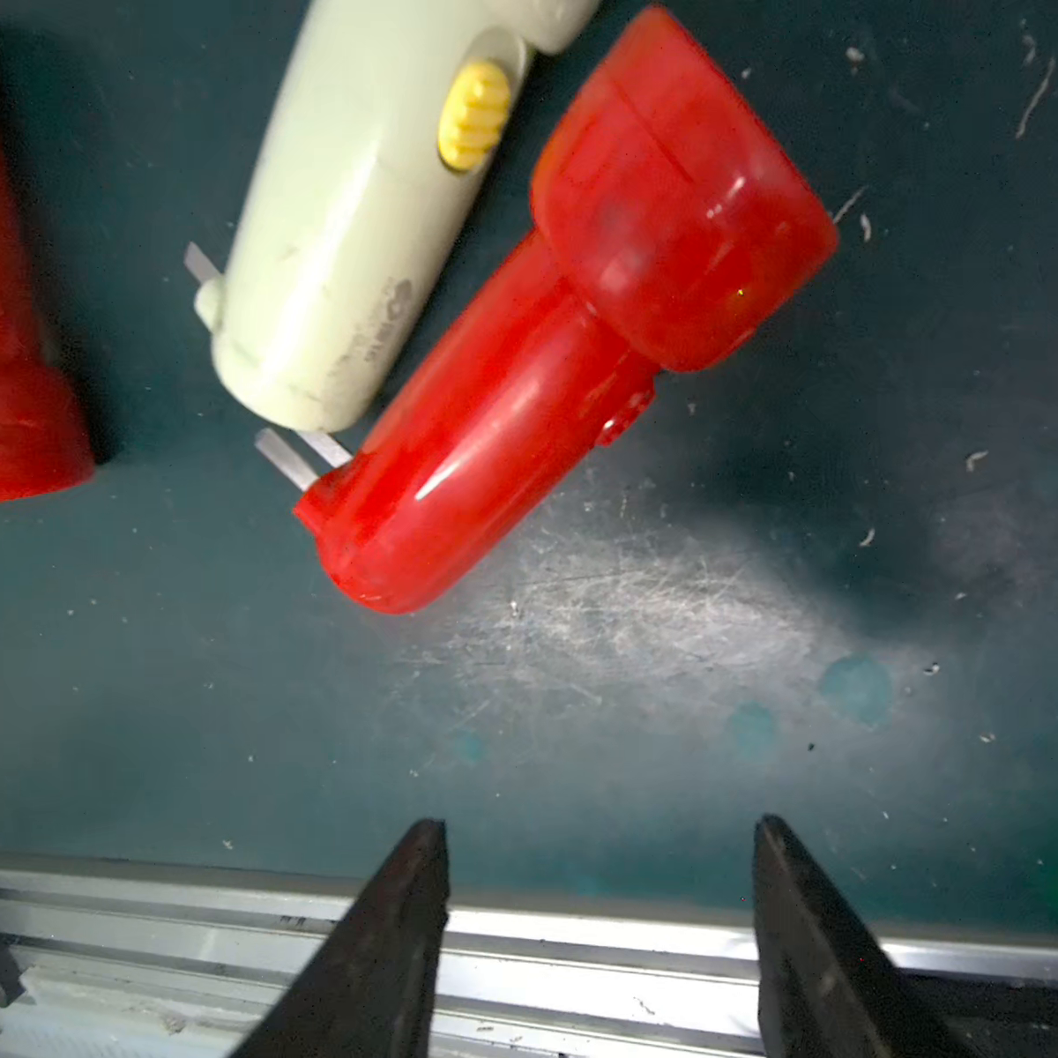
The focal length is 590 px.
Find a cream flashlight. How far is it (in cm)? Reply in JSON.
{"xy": [346, 229], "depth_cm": 11.2}
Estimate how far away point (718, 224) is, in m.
0.09
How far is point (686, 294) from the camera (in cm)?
9.2
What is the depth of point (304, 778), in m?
0.21
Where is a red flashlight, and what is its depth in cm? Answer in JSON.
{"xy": [546, 365], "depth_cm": 10.9}
